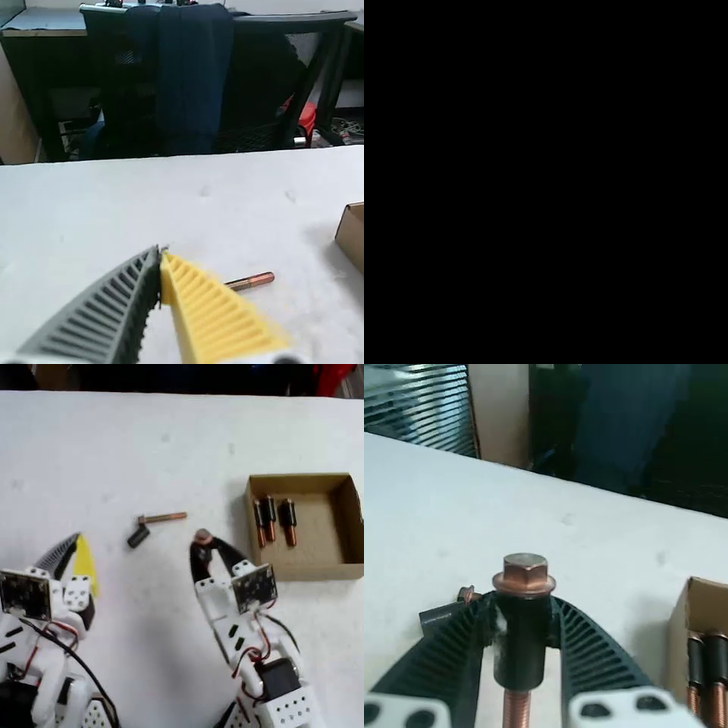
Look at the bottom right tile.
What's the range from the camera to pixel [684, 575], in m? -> ~0.355 metres.
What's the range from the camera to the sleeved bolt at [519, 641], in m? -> ~0.112 metres.
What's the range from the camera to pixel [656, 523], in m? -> ~0.448 metres.
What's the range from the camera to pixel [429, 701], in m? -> ~0.074 metres.
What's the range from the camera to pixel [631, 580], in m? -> ~0.342 metres.
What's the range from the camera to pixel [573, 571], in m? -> ~0.348 metres.
